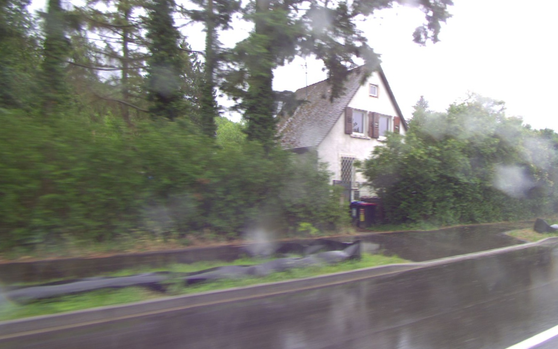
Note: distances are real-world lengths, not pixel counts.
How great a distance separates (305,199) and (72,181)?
19.1 feet

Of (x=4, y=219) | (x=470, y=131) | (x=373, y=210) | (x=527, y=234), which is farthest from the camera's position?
(x=373, y=210)

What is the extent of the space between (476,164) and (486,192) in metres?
2.22

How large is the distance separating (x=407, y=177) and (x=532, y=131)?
23.6 ft

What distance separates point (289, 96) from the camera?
1308 cm

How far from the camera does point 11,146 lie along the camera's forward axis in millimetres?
7442

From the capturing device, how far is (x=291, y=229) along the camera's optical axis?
10.9 m

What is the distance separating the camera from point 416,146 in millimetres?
12995

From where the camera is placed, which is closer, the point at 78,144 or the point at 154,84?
the point at 78,144

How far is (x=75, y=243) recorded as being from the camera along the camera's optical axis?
26.7 ft

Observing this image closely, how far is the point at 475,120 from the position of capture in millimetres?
14008

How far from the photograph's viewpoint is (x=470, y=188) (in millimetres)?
14380

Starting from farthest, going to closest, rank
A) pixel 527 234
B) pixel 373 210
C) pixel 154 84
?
pixel 373 210
pixel 154 84
pixel 527 234

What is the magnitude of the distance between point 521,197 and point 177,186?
16.5 metres

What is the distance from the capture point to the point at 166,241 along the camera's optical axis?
29.4ft

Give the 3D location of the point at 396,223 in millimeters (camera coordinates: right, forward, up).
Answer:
(4475, 13703, -1787)

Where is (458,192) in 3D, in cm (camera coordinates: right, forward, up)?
(730, 1440, -72)

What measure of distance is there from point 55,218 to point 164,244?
7.19ft

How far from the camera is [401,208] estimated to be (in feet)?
45.6

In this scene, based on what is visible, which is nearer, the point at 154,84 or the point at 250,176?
the point at 250,176

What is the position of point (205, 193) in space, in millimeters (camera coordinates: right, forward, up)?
(-1842, 9491, -472)

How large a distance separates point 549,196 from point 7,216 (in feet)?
72.7

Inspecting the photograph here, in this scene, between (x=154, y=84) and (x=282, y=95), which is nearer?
(x=282, y=95)
